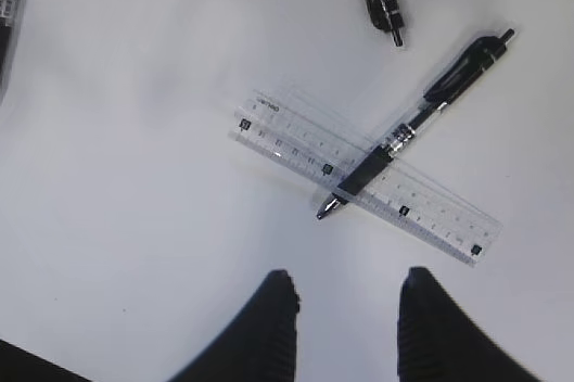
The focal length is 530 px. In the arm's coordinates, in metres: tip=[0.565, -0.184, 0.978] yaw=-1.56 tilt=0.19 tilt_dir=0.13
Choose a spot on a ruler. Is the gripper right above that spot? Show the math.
Ruler: pixel (283, 130)
Going straight down, the gripper lands at: (345, 140)
Offset right in the image ≈ -0.033 m
Offset up in the image ≈ 0.007 m
Image right, in the arm's axes = (cos(yaw), sin(yaw)) = (cos(-1.56), sin(-1.56)) = (0.011, -1.000)
Image up, in the arm's axes = (-sin(yaw), cos(yaw)) = (1.000, 0.011)
Move = offset right × image right + offset up × image up = -0.033 × (0.011, -1.000) + 0.007 × (1.000, 0.011) = (0.007, 0.033) m
Target = tip + move = (0.565, -0.184) + (0.007, 0.033) = (0.572, -0.151) m
Distance to move = √(0.007² + 0.033²) = 0.034 m
Lined up (within 0.02 m)? 0.034 ≥ 0.02, so no
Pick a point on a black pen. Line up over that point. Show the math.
Black pen: pixel (485, 51)
Going straight down, the gripper lands at: (345, 140)
Offset right in the image ≈ 0.074 m
Offset up in the image ≈ 0.048 m
Image right, in the arm's axes = (cos(yaw), sin(yaw)) = (cos(-1.56), sin(-1.56)) = (0.011, -1.000)
Image up, in the arm's axes = (-sin(yaw), cos(yaw)) = (1.000, 0.011)
Move = offset right × image right + offset up × image up = 0.074 × (0.011, -1.000) + 0.048 × (1.000, 0.011) = (0.049, -0.073) m
Target = tip + move = (0.565, -0.184) + (0.049, -0.073) = (0.614, -0.257) m
Distance to move = √(0.049² + (-0.073)²) = 0.088 m
Lined up before moving (within 0.02 m)? 0.088 ≥ 0.02, so no
